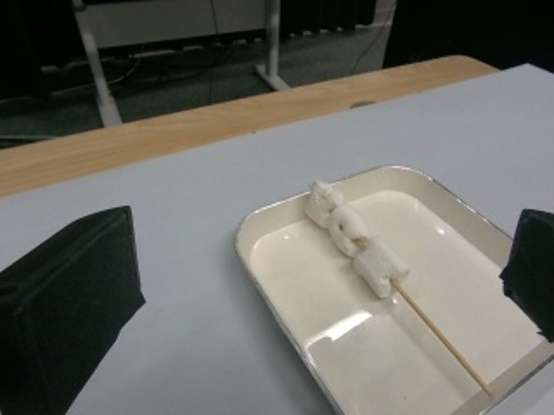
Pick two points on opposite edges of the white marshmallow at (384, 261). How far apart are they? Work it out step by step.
Real span ≈ 2.1 cm
Opposite edges: (366, 278), (394, 253)
Span in pixels = √((394 − 366)² + (278 − 253)²) = 38 px
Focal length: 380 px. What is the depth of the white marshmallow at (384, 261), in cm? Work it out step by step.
Distance = focal length × real span / span in pixels = 380 × 2.1 / 38 = 21.0 cm
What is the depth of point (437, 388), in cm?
17.6
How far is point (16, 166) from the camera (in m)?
0.31
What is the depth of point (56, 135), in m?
1.42
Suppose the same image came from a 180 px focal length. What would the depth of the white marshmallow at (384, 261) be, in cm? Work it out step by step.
Distance = focal length × real span / span in pixels = 180 × 2.1 / 38 = 9.9 cm
